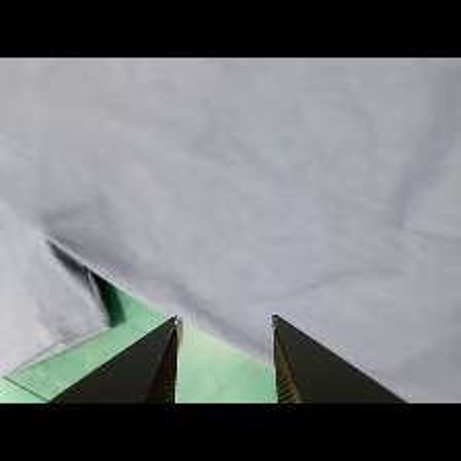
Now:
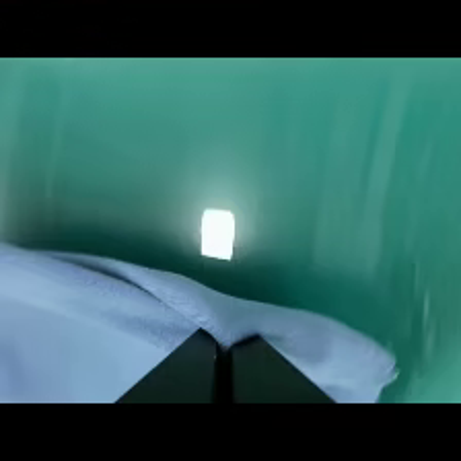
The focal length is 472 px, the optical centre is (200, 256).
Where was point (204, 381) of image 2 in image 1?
on the gripper
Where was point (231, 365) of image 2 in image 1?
on the gripper
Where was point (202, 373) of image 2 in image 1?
on the gripper
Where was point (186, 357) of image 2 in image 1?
on the gripper
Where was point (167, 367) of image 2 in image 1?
on the gripper
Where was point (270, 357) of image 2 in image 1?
on the gripper
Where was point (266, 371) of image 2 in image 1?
on the gripper
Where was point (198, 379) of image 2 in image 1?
on the gripper
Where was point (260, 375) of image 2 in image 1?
on the gripper
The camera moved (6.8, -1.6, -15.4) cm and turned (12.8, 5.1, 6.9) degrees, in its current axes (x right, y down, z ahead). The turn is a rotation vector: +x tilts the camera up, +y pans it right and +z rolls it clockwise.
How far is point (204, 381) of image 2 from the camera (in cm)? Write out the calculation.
In image 1: it moves with the camera, so can't triangulate
Depth by eye ≈ 11.6 cm
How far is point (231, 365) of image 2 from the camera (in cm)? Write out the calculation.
In image 1: it moves with the camera, so can't triangulate
Depth by eye ≈ 13.6 cm
